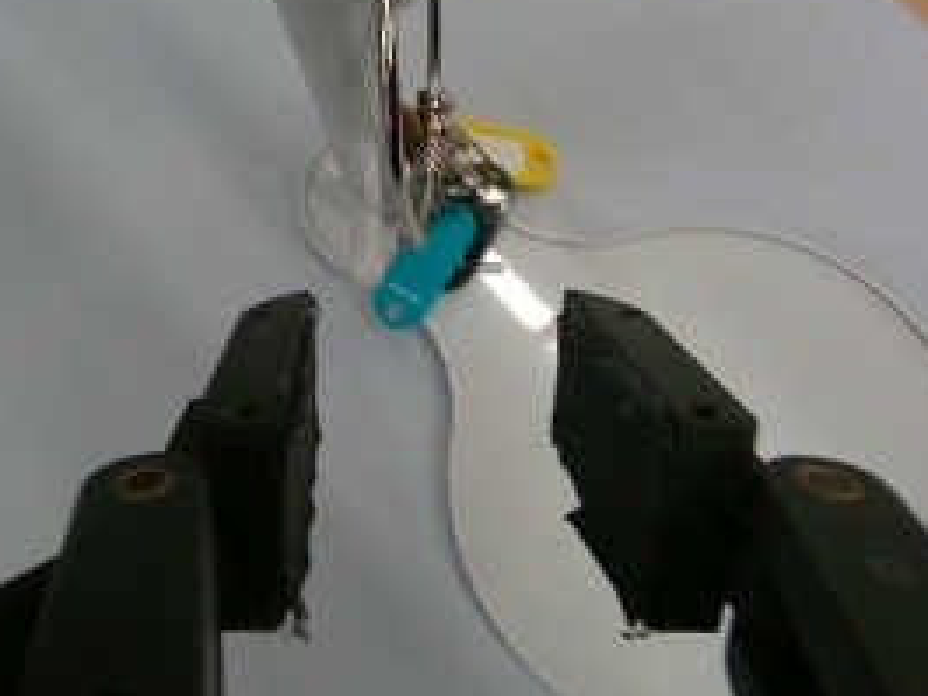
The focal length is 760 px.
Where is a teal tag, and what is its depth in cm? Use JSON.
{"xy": [421, 267], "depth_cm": 25.8}
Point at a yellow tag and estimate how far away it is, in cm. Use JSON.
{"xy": [516, 145], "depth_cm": 27.8}
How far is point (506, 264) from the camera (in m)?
0.269
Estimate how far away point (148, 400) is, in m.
0.282
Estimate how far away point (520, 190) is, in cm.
27.8
